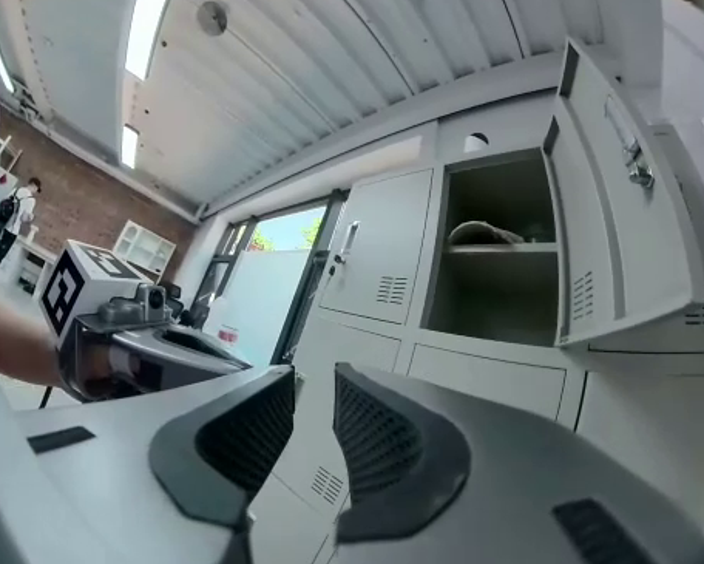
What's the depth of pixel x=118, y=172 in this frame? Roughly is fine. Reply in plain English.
The distance from the camera to pixel x=118, y=172 comes out to 2.6 m.
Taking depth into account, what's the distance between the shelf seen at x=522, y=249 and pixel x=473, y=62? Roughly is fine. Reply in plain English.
From the shelf seen at x=522, y=249 to pixel x=473, y=62 it is 1.4 m.
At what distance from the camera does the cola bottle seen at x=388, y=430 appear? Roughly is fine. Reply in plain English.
I can't spot any cola bottle.
